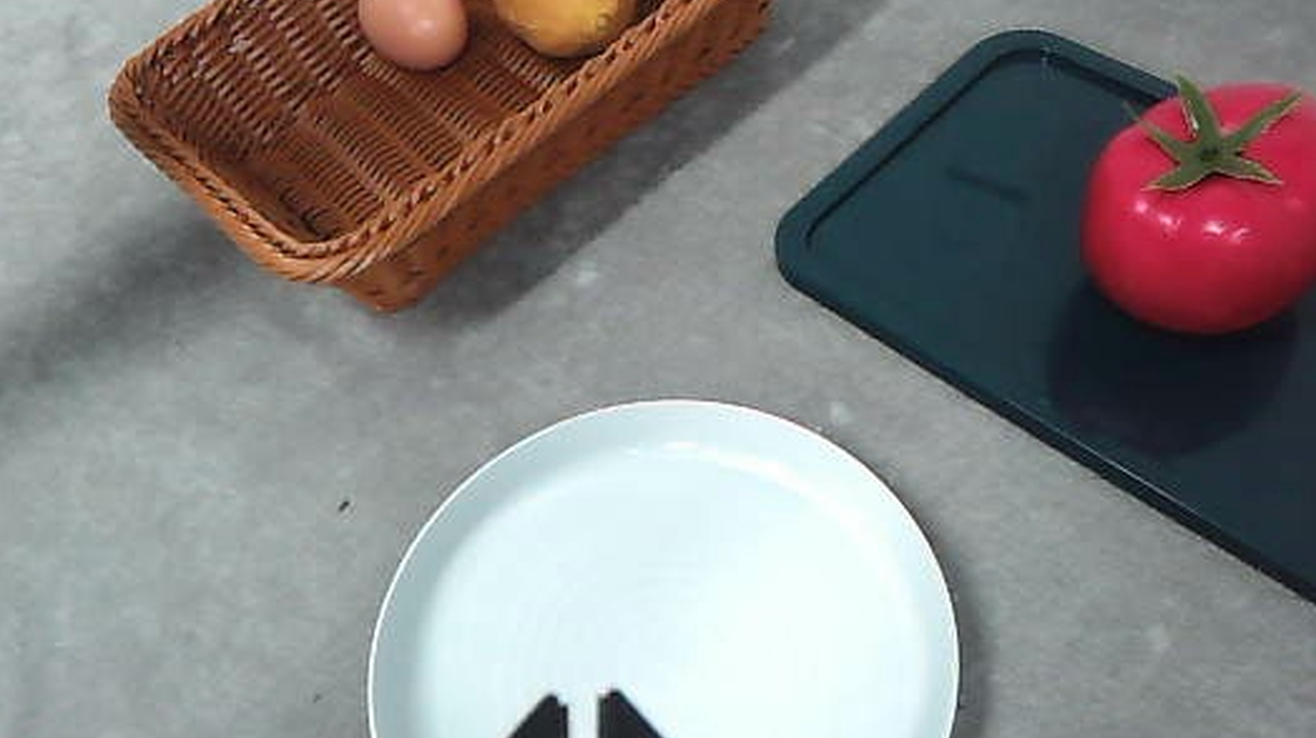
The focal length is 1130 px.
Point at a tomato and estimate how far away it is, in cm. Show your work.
Location: (1216, 209)
Endpoints: (1214, 331), (1227, 83)
Size in pixels = sqrt((1227 - 1214)**2 + (331 - 83)**2) = 248 px
Real size ~ 8.1 cm
Distance from the camera = focal length * real size / size in pixels = 1130 * 8.1 / 248 = 36.9 cm
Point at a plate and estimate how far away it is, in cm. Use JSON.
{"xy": [664, 658], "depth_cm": 37.1}
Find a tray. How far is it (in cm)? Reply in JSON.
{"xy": [1061, 312], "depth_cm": 40.9}
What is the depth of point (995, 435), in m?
0.392
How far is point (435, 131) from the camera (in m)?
0.528
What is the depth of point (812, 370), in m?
0.423
